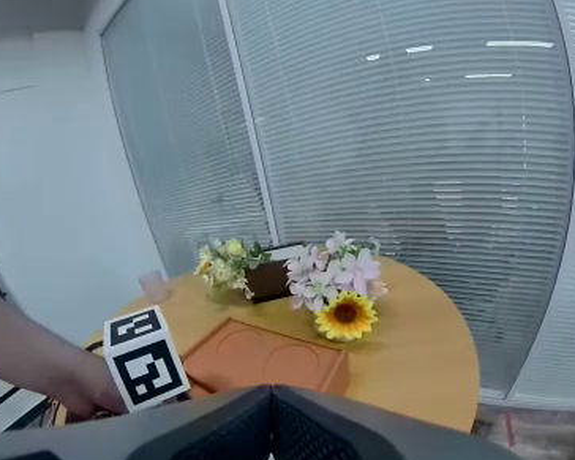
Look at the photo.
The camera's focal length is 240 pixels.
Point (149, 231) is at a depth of 166.9 cm.
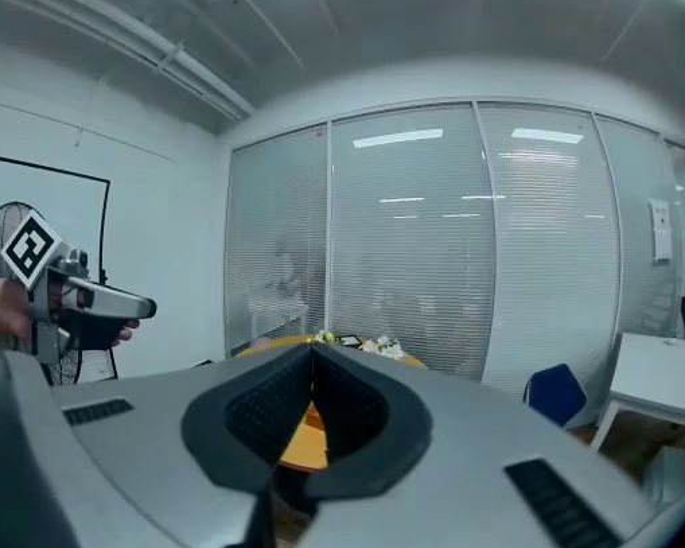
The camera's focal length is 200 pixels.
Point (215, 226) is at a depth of 181.2 cm.
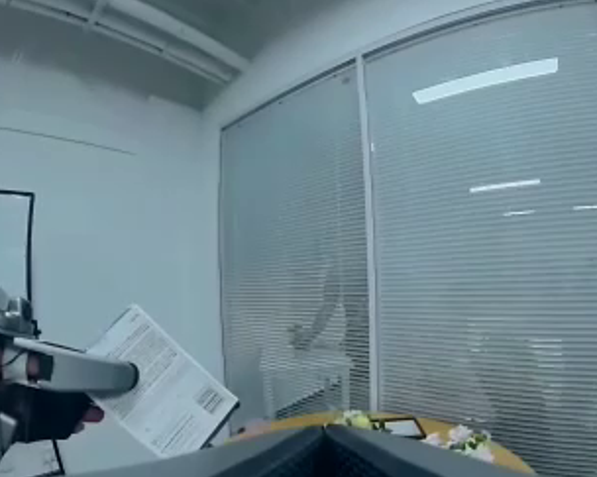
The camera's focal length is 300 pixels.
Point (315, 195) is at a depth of 149.2 cm.
